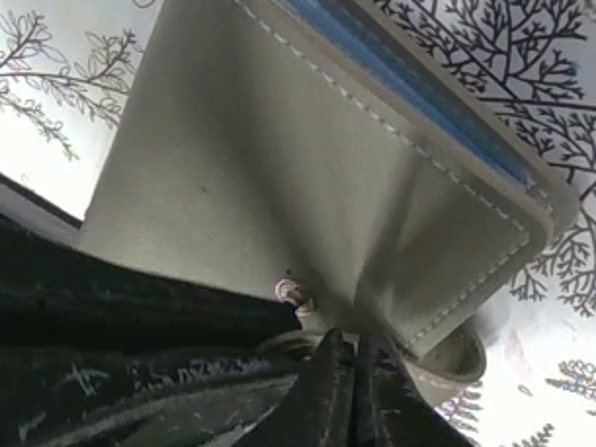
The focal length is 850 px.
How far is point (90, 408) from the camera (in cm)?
11.3
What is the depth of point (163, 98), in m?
0.148
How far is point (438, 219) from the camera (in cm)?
13.3
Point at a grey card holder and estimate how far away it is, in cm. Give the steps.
Pixel: (315, 168)
Edge pixels: (140, 71), (560, 228)
Size in pixels = √((560 − 140)² + (228 − 71)²) = 448 px
Actual size ≈ 7.6 cm
Depth = focal length × actual size / size in pixels = 850 × 7.6 / 448 = 14.4 cm
